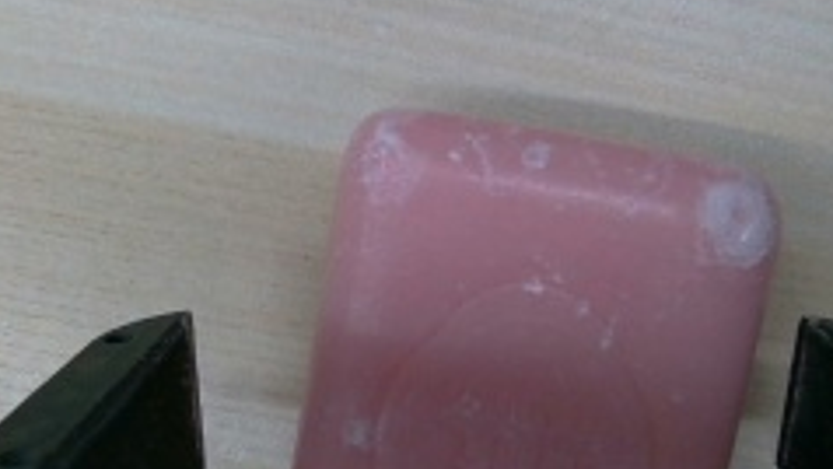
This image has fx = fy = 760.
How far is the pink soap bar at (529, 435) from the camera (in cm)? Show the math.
Physical size ~ 4.9 cm
Edges: (308, 399), (726, 468)
Size in pixels = sqrt((726 - 308)**2 + (468 - 399)**2) = 424 px
Distance = focal length * physical size / size in pixels = 760 * 4.9 / 424 = 8.8 cm
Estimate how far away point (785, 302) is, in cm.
11.3
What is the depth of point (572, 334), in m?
0.087
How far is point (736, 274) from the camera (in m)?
0.085
